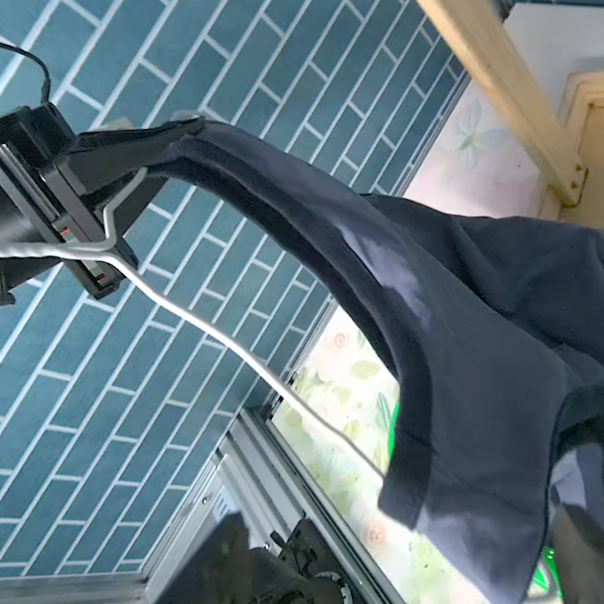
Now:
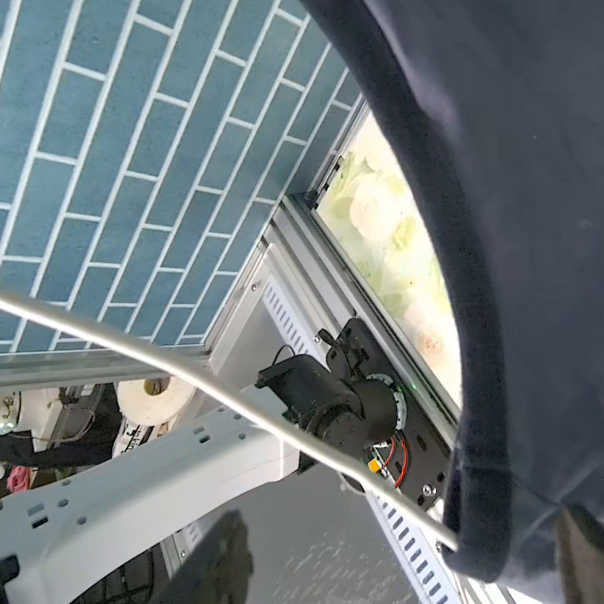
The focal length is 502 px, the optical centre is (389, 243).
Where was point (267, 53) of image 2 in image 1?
[242, 290]
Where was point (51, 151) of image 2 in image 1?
[53, 368]
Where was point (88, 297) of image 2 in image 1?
[42, 513]
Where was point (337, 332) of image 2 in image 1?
[287, 535]
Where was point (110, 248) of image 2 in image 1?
[77, 459]
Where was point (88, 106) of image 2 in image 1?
[94, 332]
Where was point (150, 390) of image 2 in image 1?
out of view
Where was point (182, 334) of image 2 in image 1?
[123, 558]
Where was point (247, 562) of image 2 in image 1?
on the gripper
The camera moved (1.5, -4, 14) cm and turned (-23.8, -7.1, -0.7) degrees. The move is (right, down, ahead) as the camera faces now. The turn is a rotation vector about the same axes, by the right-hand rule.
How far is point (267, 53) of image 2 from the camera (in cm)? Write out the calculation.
Match in image 1: (242, 290)
Lens distortion: small, but non-square pixels can throw off triangulation
Estimated depth ~ 54.6 cm
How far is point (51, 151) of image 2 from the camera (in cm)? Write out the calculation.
Match in image 1: (53, 368)
Lens distortion: small, but non-square pixels can throw off triangulation
Estimated depth ~ 48.3 cm
